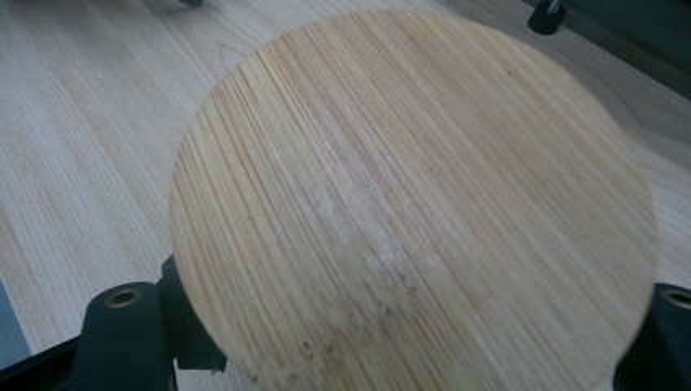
The distance between the lens and the spot at pixel (378, 72) is 7.2 centimeters.
From the viewpoint of this photo, the spot at pixel (530, 207) is 6.2 centimeters away.
From the lens, the spot at pixel (286, 207) is about 6.3 centimeters away.
The spot at pixel (61, 147) sits 15.8 centimeters from the camera.
By my estimate, the spot at pixel (507, 186) is 6.3 centimeters from the camera.
In camera coordinates, the spot at pixel (623, 105) has a depth of 17.6 centimeters.
The range from the camera to the spot at pixel (137, 250) is 14.0 centimeters.
Between the spot at pixel (137, 250) and the spot at pixel (623, 105), the distance is 23.5 centimeters.
